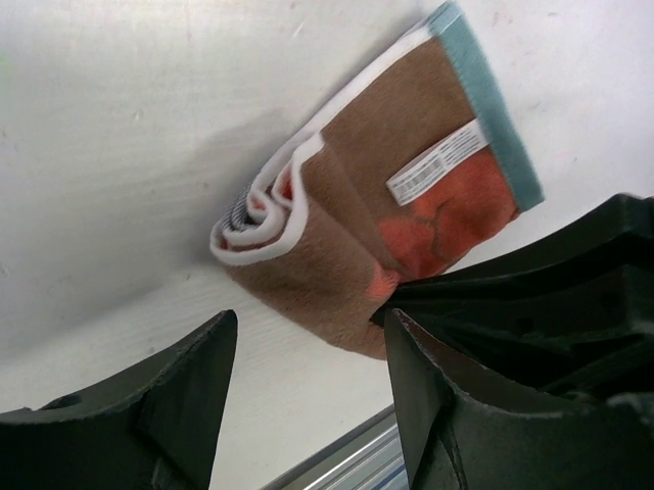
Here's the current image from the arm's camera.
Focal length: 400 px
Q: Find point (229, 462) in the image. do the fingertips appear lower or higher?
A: higher
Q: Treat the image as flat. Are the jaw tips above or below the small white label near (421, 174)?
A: below
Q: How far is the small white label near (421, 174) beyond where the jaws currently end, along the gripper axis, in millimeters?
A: 83 millimeters
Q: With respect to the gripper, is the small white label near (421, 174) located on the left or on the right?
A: right
